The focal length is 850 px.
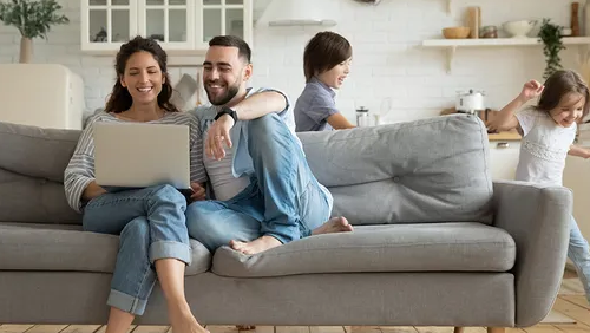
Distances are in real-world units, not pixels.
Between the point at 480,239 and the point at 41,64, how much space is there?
4.07 m

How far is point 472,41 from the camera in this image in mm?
6016

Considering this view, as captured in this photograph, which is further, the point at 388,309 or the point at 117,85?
the point at 117,85

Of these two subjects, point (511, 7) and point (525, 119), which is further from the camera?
point (511, 7)

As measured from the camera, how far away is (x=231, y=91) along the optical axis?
281 centimetres

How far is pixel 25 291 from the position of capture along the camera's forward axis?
246 cm

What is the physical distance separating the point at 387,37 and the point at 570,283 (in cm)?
239

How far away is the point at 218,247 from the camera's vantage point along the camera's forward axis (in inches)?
99.7

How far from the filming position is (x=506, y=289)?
245 cm

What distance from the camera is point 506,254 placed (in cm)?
244

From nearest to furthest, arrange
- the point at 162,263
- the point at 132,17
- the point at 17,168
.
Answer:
the point at 162,263
the point at 17,168
the point at 132,17

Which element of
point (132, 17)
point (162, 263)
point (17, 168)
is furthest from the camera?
point (132, 17)

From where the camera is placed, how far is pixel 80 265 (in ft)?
8.02

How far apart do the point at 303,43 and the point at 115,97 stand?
3326 millimetres

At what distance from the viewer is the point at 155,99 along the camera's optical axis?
117 inches

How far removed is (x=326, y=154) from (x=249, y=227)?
501mm

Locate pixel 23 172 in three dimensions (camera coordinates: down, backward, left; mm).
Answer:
(23, -2975, 955)

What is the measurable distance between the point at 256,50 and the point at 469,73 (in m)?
1.57

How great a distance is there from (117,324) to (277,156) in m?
0.68

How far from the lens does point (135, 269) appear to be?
2354mm

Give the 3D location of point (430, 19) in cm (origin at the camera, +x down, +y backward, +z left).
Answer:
(-108, -619, -99)

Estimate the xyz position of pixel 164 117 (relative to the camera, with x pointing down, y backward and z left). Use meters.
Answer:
(-0.17, -2.96, 0.46)
